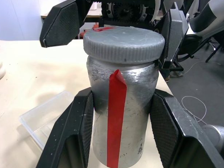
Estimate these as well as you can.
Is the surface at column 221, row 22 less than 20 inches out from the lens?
yes

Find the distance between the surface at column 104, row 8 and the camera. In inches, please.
5.3 inches

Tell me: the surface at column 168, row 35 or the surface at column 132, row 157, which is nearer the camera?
the surface at column 168, row 35

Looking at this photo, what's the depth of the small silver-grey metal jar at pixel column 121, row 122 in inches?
3.4 inches

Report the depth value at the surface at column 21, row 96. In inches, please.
14.0 inches

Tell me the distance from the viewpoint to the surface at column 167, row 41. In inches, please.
3.0 inches

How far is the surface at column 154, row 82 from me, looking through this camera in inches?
3.2 inches

